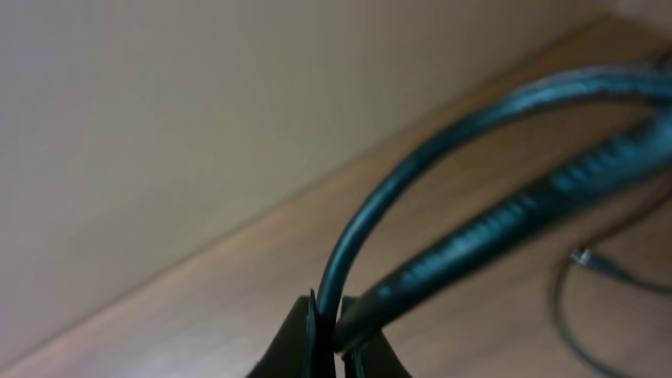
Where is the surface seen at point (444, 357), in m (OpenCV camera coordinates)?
(0.112, 0.169, 0.338)

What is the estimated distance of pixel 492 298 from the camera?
0.352 metres

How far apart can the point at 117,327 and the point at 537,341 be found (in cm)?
51.7

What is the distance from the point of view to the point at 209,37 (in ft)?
0.960

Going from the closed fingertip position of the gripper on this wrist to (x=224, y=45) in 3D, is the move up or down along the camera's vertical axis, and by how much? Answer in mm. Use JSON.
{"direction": "up", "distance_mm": 162}

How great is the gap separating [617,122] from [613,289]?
0.688ft

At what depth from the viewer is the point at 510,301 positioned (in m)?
0.346

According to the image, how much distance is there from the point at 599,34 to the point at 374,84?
13.88 inches

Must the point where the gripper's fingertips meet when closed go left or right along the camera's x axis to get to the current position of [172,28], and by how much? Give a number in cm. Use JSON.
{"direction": "left", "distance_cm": 13.0}

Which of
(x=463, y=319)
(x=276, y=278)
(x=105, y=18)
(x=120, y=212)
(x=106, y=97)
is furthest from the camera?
(x=276, y=278)

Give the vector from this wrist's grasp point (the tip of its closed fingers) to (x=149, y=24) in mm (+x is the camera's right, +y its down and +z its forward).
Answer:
(-144, -164, 172)

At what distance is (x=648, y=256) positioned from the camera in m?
0.332

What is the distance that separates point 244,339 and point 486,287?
0.932 feet

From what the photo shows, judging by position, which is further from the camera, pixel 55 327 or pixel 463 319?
pixel 55 327

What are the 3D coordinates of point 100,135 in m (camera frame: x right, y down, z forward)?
(-0.215, -0.048, 0.312)

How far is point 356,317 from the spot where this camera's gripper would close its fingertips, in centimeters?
3.1

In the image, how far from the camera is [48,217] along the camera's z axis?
34.9 cm

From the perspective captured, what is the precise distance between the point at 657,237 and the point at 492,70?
10.92 inches

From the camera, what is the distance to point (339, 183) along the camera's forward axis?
0.482 metres

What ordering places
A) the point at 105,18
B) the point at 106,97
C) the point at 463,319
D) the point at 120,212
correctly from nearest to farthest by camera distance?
1. the point at 105,18
2. the point at 106,97
3. the point at 463,319
4. the point at 120,212

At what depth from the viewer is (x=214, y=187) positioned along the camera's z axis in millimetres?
419

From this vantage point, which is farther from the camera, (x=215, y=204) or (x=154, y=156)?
(x=215, y=204)

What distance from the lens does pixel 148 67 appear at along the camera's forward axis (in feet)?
0.947

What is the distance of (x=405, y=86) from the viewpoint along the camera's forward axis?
433 mm

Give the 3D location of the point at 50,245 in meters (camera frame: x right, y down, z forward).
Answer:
(-0.314, 0.064, 0.375)

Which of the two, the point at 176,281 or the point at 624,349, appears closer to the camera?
the point at 624,349

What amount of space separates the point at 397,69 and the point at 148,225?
35.7cm
